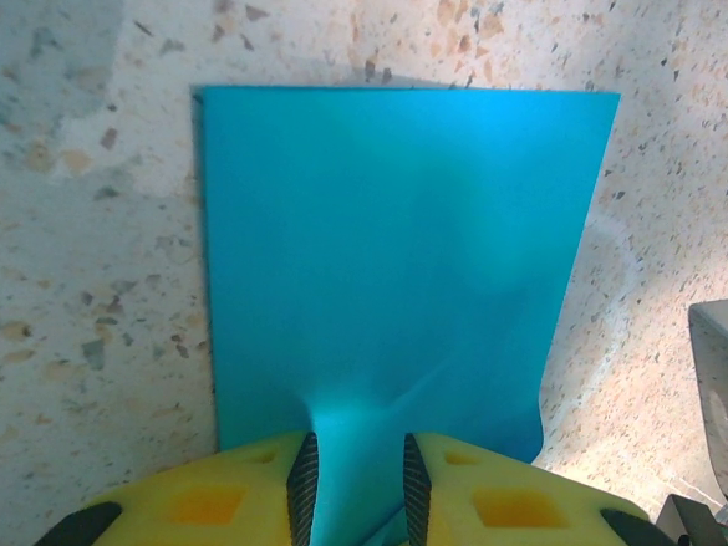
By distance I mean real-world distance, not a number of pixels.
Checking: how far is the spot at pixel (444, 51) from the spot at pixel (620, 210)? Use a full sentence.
In the real scene, the spot at pixel (444, 51) and the spot at pixel (620, 210) are separated by 0.081 metres, point to point.
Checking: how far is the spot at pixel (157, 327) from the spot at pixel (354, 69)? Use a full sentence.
In the real scene, the spot at pixel (157, 327) and the spot at pixel (354, 69) are separated by 0.045 metres, point to point.
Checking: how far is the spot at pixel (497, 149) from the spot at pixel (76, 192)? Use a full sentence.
In the real scene, the spot at pixel (497, 149) and the spot at pixel (76, 192) are separated by 0.071 metres, point to point.
